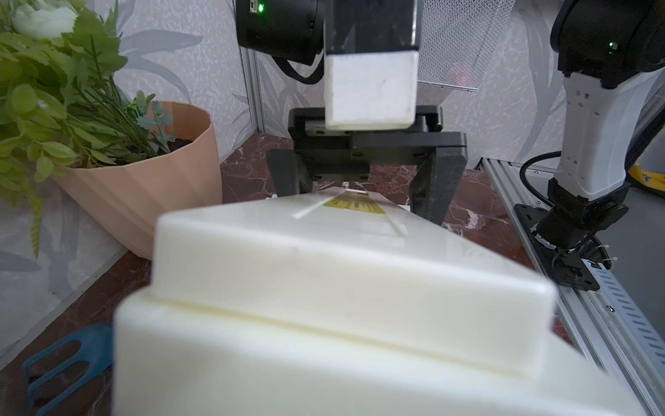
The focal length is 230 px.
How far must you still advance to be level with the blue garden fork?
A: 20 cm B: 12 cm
B
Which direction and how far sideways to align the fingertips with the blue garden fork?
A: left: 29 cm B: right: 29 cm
A
